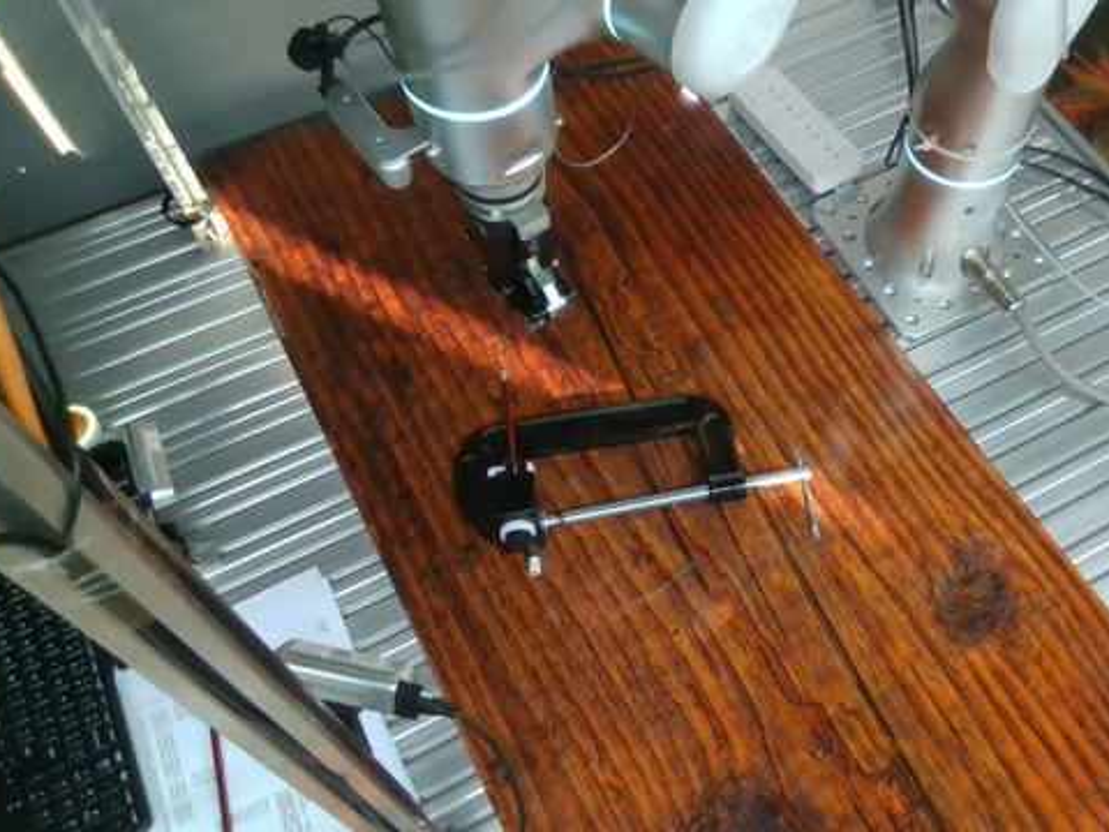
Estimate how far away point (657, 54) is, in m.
0.666
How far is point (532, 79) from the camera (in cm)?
70.8
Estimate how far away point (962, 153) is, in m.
1.072
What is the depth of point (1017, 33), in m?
0.920
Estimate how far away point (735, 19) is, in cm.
63.8
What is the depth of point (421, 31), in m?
0.639
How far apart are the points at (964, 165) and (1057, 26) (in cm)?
17.6
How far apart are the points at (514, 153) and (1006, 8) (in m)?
0.450
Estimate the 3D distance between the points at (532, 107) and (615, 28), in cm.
8.3
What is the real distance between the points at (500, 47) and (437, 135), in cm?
9.3
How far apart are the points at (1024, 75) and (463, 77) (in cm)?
55.3
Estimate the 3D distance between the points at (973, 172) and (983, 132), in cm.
5.5
